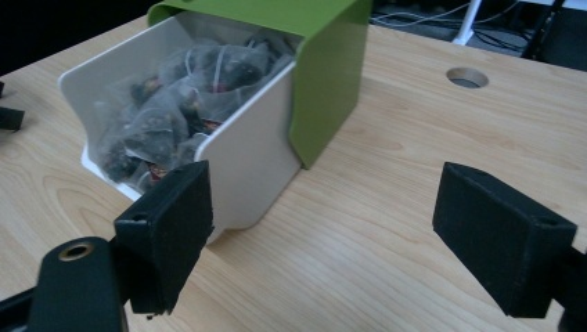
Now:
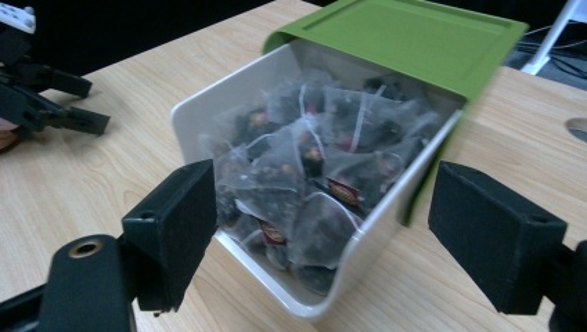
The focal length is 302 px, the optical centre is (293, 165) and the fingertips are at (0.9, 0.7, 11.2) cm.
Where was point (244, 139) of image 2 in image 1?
[137, 102]
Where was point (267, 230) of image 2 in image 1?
[155, 170]
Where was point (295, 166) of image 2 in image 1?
[175, 114]
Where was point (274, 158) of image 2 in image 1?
[158, 110]
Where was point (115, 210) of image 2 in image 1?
[34, 194]
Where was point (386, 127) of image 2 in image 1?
[243, 69]
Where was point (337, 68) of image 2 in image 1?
[225, 36]
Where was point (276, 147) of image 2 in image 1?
[160, 102]
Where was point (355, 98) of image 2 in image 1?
[218, 50]
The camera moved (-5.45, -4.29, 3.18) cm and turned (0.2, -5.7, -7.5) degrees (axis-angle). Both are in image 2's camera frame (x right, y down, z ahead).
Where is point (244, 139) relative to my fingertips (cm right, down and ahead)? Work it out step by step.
In image 1: (137, 102)
Lens distortion: small
Corrected for the turn = (137, 102) rotated by (-0.2, 5.7, 7.5) degrees = (182, 89)
Parallax in x = 182 - 244 = -62 px
Pixels from centre = 182 - 293 = -111 px
Depth = (focal length * move right - pixels from centre * move ahead) / parallax = (302 * (-5.45) - (-111) * 3.18) / (-62) = (-1645.9 - (-352.98)) / (-62) = -1292.92 / (-62) = 20.9 cm
Right of the camera = (x - centre x) * depth / focal length = (244 - 293) * 20.9 / 302 = -3.4 cm
Down from the camera = (y - centre y) * depth / focal length = (139 - 165) * 20.9 / 302 = -1.8 cm
Offset = (right, down, depth) - fingertips = (-3.4, -1.8, 20.9) - (0.9, 0.7, 11.2) = (-4.3, -2.5, 9.7) cm
Would closing now pinch that exact spot? no
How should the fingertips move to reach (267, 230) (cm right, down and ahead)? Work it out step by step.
In image 1: (155, 170)
Lens distortion: small
Corrected for the turn = (155, 170) rotated by (-0.2, 5.7, 7.5) degrees = (190, 155)
Parallax in x = 190 - 267 = -77 px
Pixels from centre = 190 - 293 = -103 px
Depth = (focal length * move right - pixels from centre * move ahead) / parallax = (302 * (-5.45) - (-103) * 3.18) / (-77) = (-1645.9 - (-327.54)) / (-77) = -1318.36 / (-77) = 17.1 cm
Right of the camera = (x - centre x) * depth / focal length = (267 - 293) * 17.1 / 302 = -1.5 cm
Down from the camera = (y - centre y) * depth / focal length = (230 - 165) * 17.1 / 302 = 3.7 cm
Offset = (right, down, depth) - fingertips = (-1.5, 3.7, 17.1) - (0.9, 0.7, 11.2) = (-2.4, 3.0, 5.9) cm
Would closing now pinch that exact spot? no
